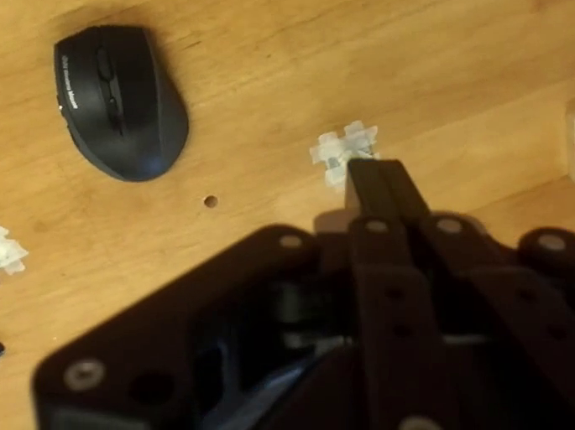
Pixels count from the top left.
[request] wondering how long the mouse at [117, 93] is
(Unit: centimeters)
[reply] approximately 9.8 centimeters
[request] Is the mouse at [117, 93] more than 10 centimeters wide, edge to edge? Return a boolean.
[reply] false
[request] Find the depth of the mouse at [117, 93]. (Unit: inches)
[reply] approximately 13.6 inches
